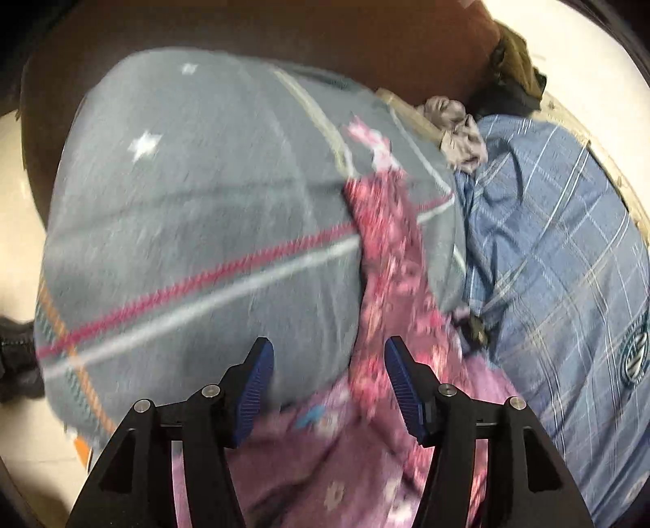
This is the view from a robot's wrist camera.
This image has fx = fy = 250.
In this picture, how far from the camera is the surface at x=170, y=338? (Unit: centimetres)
8.2
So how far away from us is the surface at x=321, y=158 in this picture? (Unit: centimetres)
15.9
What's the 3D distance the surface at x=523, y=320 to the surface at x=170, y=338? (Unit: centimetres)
40.4
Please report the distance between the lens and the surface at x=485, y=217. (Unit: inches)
12.3
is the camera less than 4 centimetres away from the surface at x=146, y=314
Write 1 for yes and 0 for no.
0
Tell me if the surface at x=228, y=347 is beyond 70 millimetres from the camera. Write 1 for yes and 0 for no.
1
